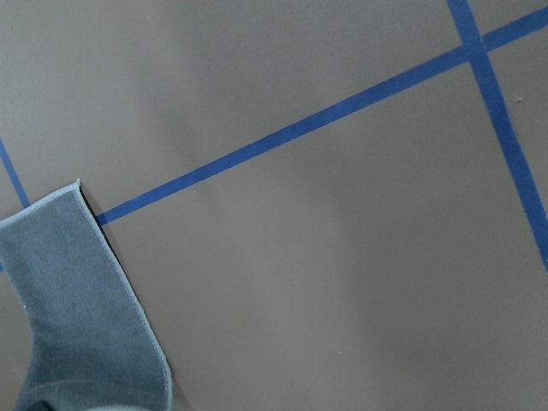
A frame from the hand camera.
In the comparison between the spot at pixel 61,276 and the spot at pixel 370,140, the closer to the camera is the spot at pixel 370,140.
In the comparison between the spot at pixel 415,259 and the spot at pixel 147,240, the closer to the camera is the spot at pixel 415,259.
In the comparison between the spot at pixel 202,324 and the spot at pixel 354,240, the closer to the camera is the spot at pixel 354,240.
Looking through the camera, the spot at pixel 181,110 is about 308 millimetres away.
